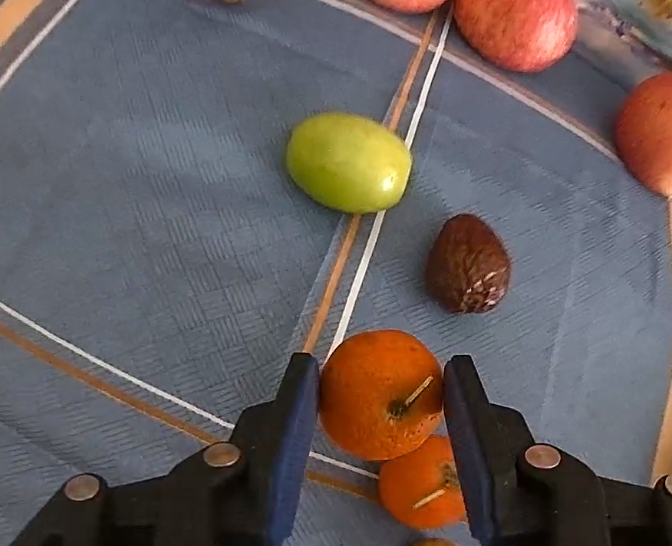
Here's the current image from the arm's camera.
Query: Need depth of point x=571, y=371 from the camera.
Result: 199 mm
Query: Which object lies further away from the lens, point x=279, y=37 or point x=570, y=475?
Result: Point x=279, y=37
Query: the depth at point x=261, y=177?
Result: 191 mm
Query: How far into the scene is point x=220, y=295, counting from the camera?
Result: 172 mm
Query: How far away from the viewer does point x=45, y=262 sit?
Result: 157 mm
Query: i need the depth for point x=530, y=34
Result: 220 mm
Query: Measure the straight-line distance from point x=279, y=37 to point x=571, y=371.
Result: 217 mm
